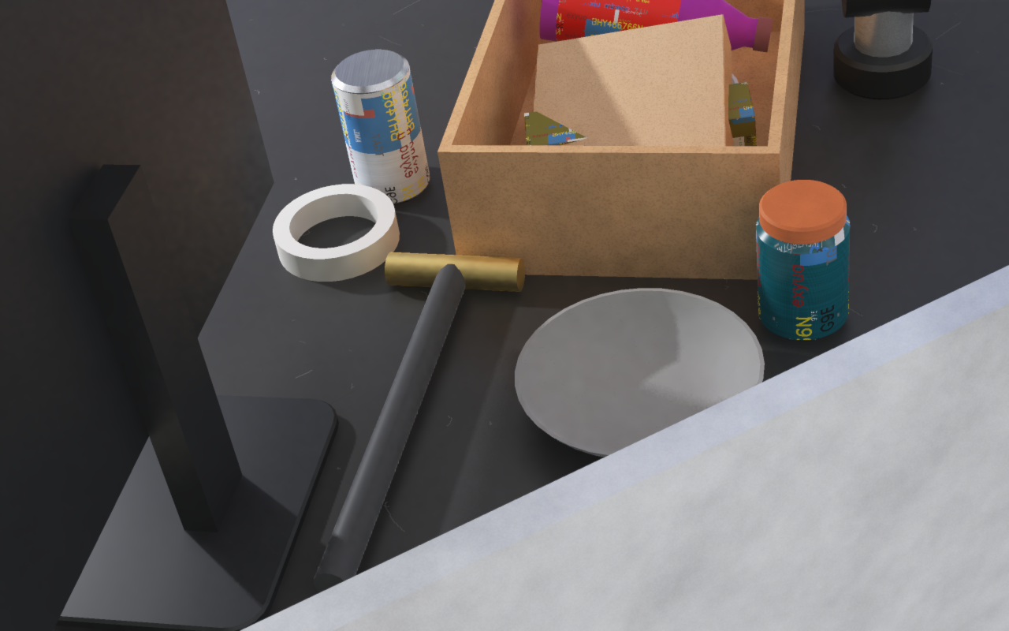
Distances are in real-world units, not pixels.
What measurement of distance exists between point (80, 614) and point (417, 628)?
50.7 cm

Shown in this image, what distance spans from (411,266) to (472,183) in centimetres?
9.0

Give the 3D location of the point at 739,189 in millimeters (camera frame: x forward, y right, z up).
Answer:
(1199, 176, 94)

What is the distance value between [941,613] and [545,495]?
27.7 centimetres

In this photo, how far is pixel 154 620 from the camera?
41.23 inches

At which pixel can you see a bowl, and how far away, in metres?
[633,366], 1.187 metres

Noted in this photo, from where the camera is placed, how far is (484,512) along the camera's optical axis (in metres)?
1.10

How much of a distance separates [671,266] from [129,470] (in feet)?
1.51

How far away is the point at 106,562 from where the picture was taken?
109.2 centimetres

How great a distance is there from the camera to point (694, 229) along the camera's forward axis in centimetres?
123.1

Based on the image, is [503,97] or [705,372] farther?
[503,97]

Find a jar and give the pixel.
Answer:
(802, 259)

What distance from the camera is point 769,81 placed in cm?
146.0

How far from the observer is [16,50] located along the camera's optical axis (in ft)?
2.88

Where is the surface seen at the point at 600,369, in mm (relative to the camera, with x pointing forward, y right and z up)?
(1189, 71, -40)

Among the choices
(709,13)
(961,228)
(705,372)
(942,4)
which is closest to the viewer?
(705,372)

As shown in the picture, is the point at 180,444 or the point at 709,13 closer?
the point at 180,444

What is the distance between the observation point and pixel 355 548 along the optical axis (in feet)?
3.48

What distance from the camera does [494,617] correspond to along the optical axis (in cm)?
64.1
